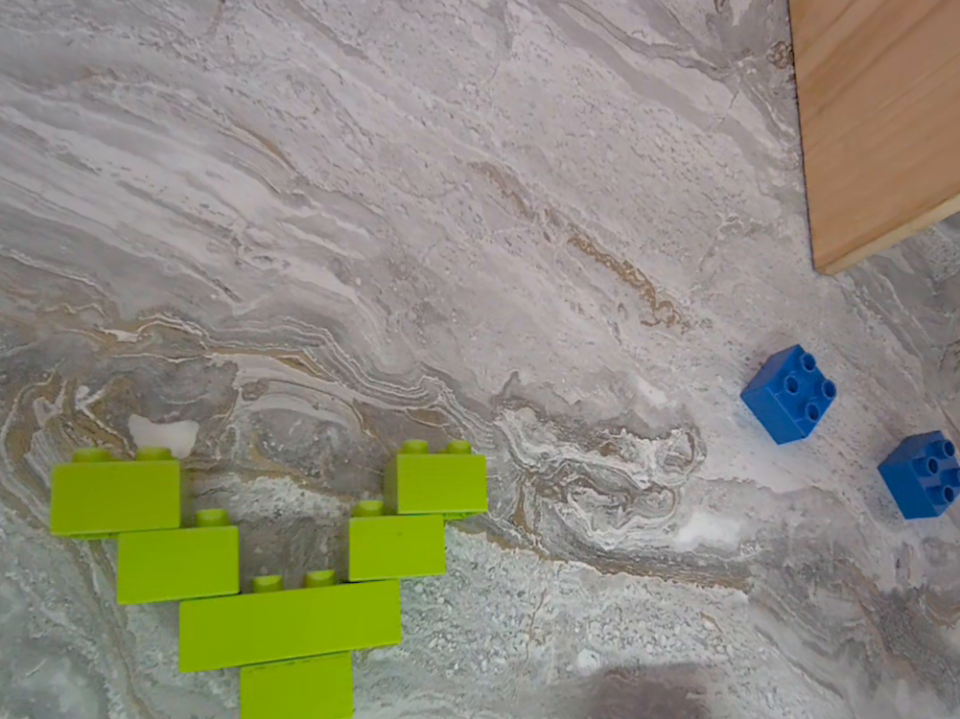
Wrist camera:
- What's the actual width across the small blue lego brick at pixel (786, 393)? Give it in inches. Just the number.
= 1.4
- Range to the small blue lego brick at pixel (786, 393)? Give it in inches. Just the number.
= 11.9
